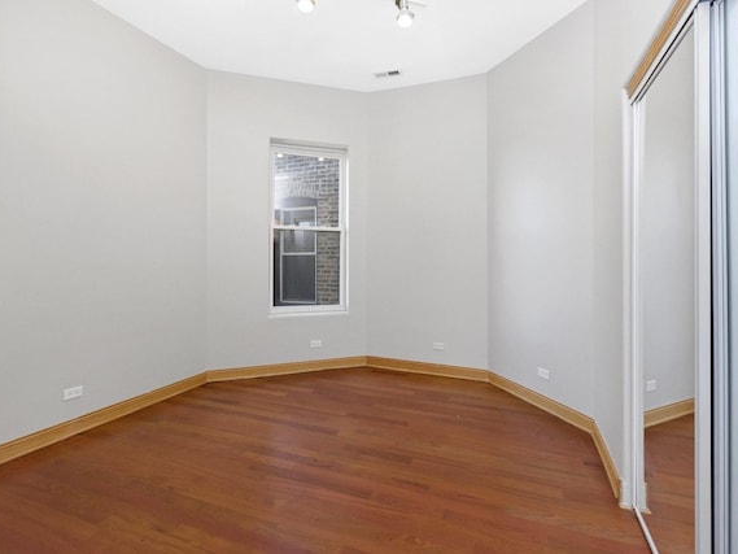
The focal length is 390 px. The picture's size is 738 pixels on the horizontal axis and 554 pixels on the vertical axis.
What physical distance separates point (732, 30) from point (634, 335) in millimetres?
1206

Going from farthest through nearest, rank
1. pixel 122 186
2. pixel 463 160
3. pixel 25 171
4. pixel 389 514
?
pixel 463 160, pixel 122 186, pixel 25 171, pixel 389 514

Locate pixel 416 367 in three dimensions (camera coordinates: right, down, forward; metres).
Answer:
(0.51, 0.95, 4.04)

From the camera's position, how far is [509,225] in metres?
3.41

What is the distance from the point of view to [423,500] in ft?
6.09

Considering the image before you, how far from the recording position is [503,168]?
3465 millimetres

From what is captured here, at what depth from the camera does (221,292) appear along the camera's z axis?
3819mm

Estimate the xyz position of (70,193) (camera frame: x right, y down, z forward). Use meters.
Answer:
(-1.98, -0.55, 2.65)

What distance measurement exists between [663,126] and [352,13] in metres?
2.33

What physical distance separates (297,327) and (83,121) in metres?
2.42

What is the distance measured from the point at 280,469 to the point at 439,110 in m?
3.45

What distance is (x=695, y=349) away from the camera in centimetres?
112

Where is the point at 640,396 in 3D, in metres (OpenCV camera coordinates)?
(1.20, 0.53, 1.68)

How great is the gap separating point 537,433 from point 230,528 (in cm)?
195

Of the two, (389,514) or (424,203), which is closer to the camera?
(389,514)

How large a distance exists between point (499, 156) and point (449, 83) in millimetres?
968

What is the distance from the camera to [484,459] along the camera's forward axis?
7.34 feet

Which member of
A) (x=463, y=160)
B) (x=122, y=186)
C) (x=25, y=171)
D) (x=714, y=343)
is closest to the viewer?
(x=714, y=343)

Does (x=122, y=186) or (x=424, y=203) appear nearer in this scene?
(x=122, y=186)

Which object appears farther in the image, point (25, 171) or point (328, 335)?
point (328, 335)

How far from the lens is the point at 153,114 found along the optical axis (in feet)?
10.7

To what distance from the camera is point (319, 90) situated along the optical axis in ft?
13.3

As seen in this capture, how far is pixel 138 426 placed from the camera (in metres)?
2.81
